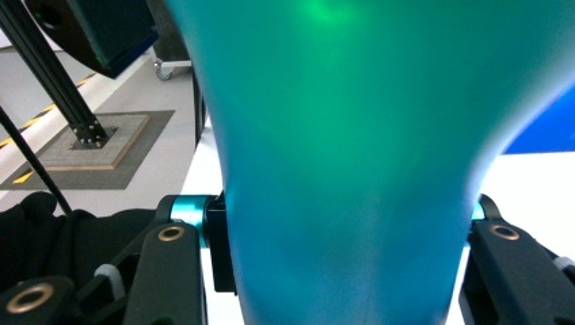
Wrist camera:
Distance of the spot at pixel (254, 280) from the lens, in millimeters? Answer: Around 71 millimeters
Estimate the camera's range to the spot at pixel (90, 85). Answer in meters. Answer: Around 1.883 meters
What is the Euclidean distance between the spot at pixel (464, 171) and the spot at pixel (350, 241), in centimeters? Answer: Around 2.4 centimeters
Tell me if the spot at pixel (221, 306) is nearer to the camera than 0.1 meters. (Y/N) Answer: N
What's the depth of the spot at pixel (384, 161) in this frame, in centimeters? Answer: Around 4.8 centimeters
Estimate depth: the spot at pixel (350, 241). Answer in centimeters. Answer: Around 5.6 centimeters
